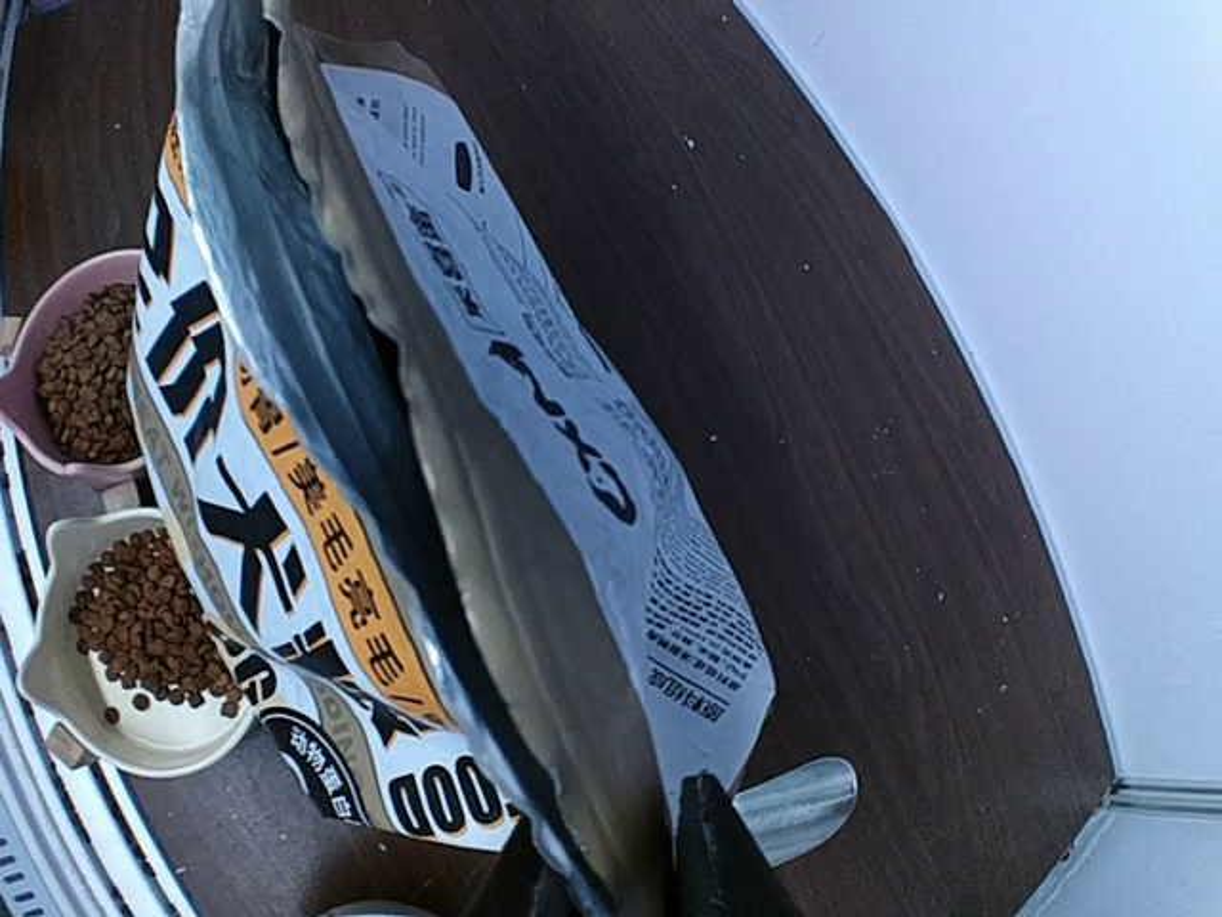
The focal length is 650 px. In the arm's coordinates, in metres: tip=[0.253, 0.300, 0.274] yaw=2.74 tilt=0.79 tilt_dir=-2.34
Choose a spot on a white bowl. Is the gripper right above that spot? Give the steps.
White bowl: at (167, 740)
Where the gripper would land: (630, 801)
Offset right in the image ≈ -0.158 m
Offset up in the image ≈ -0.032 m (measured in the arm's xy plane; from this camera angle, the point appears above the landing spot)
Image right, in the arm's axes = (cos(yaw), sin(yaw)) = (cos(2.74), sin(2.74)) = (-0.920, 0.391)
Image up, in the arm's axes = (-sin(yaw), cos(yaw)) = (-0.391, -0.920)
Move = offset right * image right + offset up * image up = -0.158 * (-0.920, 0.391) + (-0.032) * (-0.391, -0.920) = (0.158, -0.032) m
Target = tip + move = (0.253, 0.300) + (0.158, -0.032) = (0.411, 0.268) m
Distance to move = sqrt(0.158^2 + (-0.032)^2) = 0.161 m
Lined up (within 0.02 m)? 0.161 >= 0.02, so no
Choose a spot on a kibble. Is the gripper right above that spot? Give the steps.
Kibble: at (155, 648)
Where the gripper would land: (630, 801)
Offset right in the image ≈ -0.159 m
Offset up in the image ≈ 0.014 m
Image right, in the arm's axes = (cos(yaw), sin(yaw)) = (cos(2.74), sin(2.74)) = (-0.920, 0.391)
Image up, in the arm's axes = (-sin(yaw), cos(yaw)) = (-0.391, -0.920)
Move = offset right * image right + offset up * image up = -0.159 * (-0.920, 0.391) + 0.014 * (-0.391, -0.920) = (0.141, -0.075) m
Target = tip + move = (0.253, 0.300) + (0.141, -0.075) = (0.394, 0.225) m
Distance to move = sqrt(0.141^2 + (-0.075)^2) = 0.160 m
Lined up (within 0.02 m)? 0.160 >= 0.02, so no
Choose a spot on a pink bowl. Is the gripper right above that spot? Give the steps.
Pink bowl: at (69, 291)
Where the gripper would land: (630, 801)
Offset right in the image ≈ -0.248 m
Offset up in the image ≈ 0.191 m
Image right, in the arm's axes = (cos(yaw), sin(yaw)) = (cos(2.74), sin(2.74)) = (-0.920, 0.391)
Image up, in the arm's axes = (-sin(yaw), cos(yaw)) = (-0.391, -0.920)
Move = offset right * image right + offset up * image up = -0.248 * (-0.920, 0.391) + 0.191 * (-0.391, -0.920) = (0.153, -0.273) m
Target = tip + move = (0.253, 0.300) + (0.153, -0.273) = (0.406, 0.027) m
Distance to move = sqrt(0.153^2 + (-0.273)^2) = 0.313 m
Lined up (within 0.02 m)? 0.313 >= 0.02, so no
